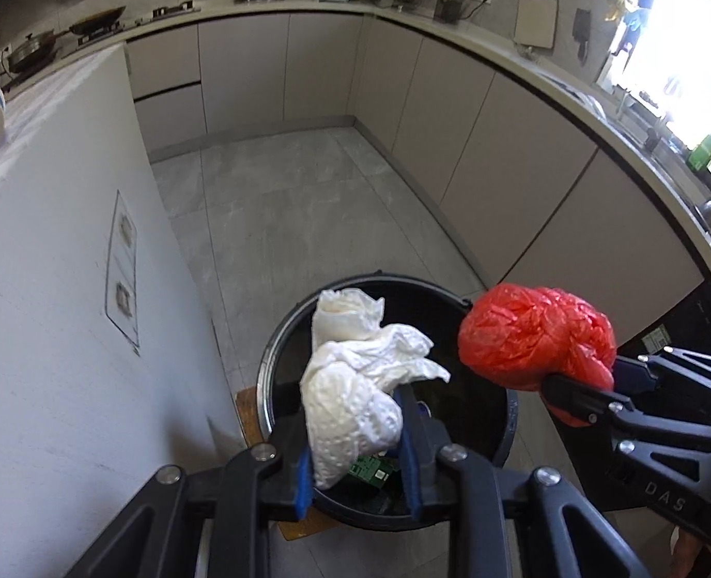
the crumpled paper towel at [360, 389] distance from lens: 9.1cm
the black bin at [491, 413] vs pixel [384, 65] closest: the black bin at [491, 413]
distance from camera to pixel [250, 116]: 146.1cm
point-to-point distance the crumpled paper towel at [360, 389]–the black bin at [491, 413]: 24.7cm
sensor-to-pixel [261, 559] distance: 4.1cm
